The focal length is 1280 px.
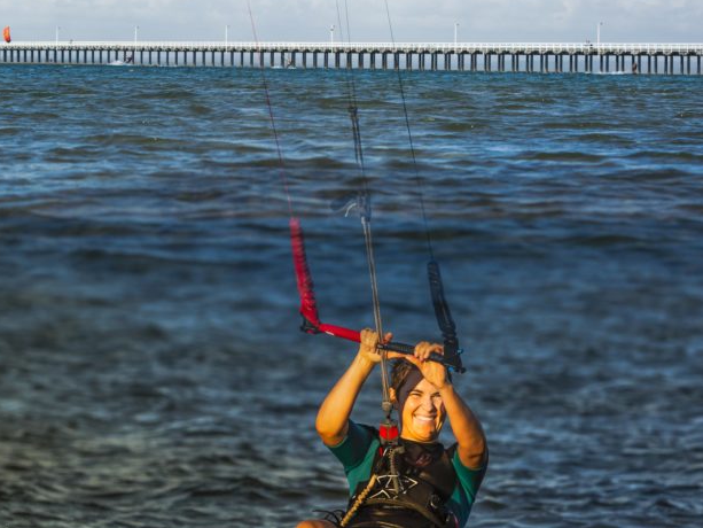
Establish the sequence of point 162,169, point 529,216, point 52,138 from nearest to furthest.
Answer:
point 529,216 → point 162,169 → point 52,138

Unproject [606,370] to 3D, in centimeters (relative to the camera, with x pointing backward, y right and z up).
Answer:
(-2318, 460, -192)

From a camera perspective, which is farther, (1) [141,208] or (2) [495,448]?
(2) [495,448]

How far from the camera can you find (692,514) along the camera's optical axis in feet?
56.5

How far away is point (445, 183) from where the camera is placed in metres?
14.3

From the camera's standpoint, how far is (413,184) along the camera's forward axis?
14408mm

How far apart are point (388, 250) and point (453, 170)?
105 inches

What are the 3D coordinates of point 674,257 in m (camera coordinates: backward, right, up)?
(-12.65, 3.18, 0.06)

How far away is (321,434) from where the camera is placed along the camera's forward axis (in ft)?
26.0

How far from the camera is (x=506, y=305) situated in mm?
15198

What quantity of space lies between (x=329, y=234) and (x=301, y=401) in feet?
43.2

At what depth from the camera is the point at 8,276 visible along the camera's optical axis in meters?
13.4

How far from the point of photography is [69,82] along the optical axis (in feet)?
129

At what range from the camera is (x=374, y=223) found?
12.7 metres

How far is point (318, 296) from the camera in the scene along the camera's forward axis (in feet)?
43.7

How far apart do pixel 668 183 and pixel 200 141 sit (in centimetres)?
666

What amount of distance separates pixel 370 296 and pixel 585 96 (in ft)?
77.7

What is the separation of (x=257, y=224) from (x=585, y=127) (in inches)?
403

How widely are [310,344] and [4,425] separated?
383 inches

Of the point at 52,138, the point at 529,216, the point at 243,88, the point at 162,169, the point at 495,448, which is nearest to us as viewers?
the point at 529,216

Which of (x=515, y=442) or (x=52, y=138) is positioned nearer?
(x=52, y=138)

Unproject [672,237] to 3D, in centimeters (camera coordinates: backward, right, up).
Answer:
(-1228, 306, 26)

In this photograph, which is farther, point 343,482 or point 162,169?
point 343,482
